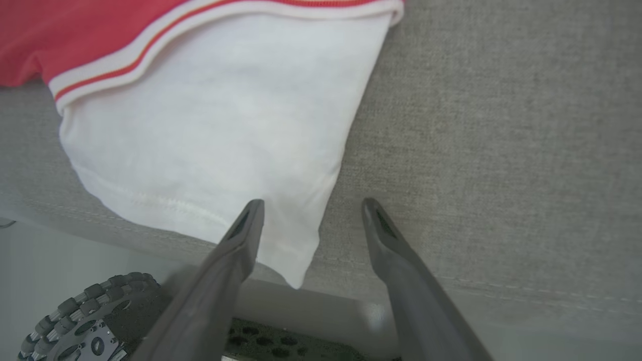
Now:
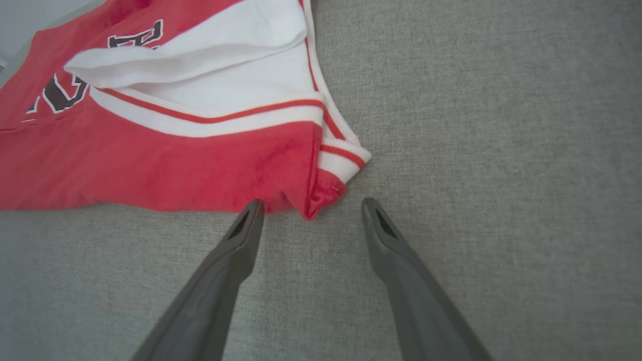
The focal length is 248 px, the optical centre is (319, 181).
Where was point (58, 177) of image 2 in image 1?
out of view
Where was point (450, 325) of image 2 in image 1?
on the gripper
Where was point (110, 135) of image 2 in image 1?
out of view
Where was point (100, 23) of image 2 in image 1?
out of view
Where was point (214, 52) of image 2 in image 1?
out of view
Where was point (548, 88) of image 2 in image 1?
out of view
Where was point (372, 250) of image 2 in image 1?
on the gripper
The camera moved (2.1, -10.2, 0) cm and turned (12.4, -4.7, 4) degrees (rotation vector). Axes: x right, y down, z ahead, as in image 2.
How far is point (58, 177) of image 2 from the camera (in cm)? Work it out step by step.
Same point in image 1: out of view, so can't triangulate
Depth ≈ 15.5 cm
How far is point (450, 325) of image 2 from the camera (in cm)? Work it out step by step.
Same point in image 1: it moves with the camera, so can't triangulate
Depth ≈ 5.7 cm
